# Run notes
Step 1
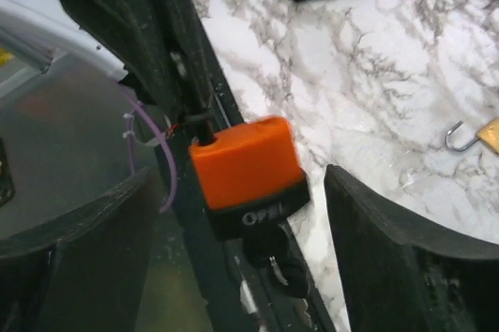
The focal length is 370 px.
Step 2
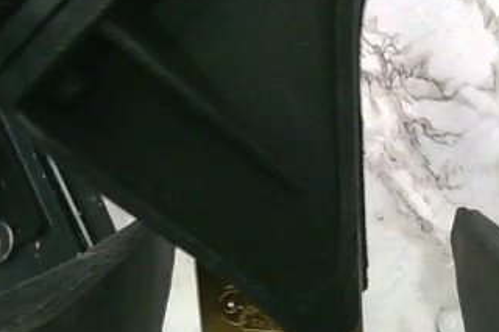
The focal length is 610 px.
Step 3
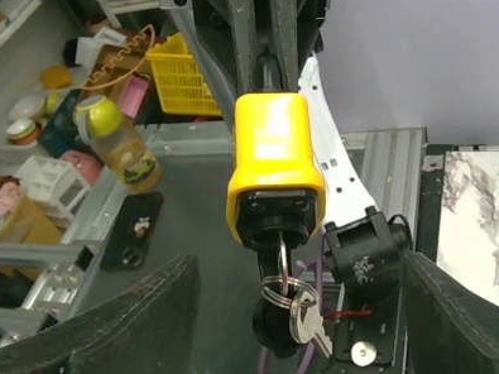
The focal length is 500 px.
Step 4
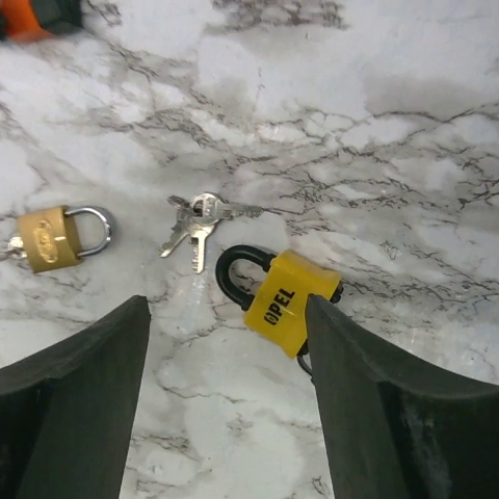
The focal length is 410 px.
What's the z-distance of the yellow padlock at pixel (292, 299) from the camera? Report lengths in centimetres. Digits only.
20.3

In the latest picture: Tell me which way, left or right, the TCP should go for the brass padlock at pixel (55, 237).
left

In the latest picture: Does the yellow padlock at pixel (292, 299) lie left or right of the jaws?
right

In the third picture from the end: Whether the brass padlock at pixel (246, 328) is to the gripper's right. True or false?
false

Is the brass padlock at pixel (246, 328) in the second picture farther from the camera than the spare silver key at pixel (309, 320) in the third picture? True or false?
false

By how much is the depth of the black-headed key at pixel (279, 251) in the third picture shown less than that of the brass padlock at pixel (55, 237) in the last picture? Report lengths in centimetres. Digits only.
8.3

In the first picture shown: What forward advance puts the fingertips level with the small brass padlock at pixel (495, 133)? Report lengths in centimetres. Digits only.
18.1

